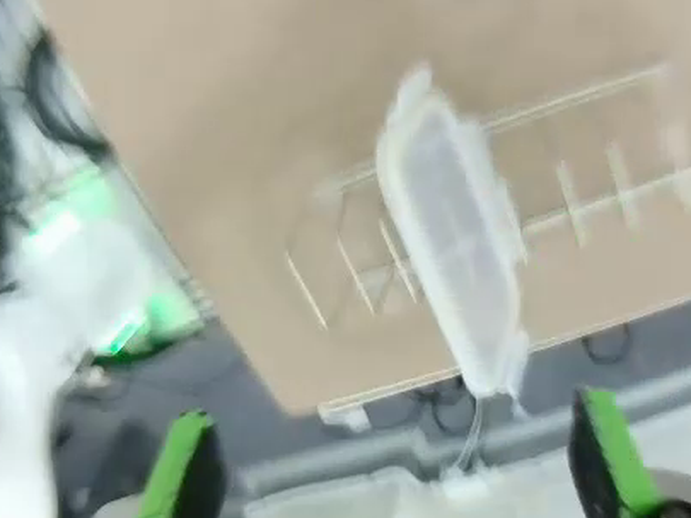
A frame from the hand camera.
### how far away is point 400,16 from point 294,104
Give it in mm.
105 mm.

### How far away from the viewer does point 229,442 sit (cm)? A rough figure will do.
199 cm.

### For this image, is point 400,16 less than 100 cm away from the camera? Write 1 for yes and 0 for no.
1

